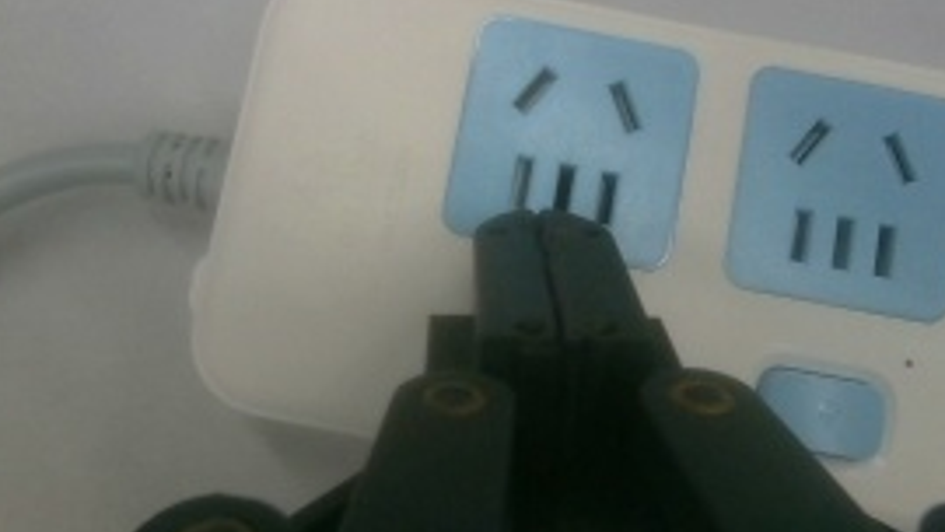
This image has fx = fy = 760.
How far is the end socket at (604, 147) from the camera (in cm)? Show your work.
Real size ≈ 3.5 cm
Opposite edges: (458, 118), (685, 163)
Apparent size = √((685 − 458)² + (163 − 118)²) = 231 px
Depth = focal length × real size / apparent size = 760 × 3.5 / 231 = 11.5 cm
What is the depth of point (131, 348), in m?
0.139
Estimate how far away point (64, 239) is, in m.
0.141
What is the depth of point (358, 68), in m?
0.116
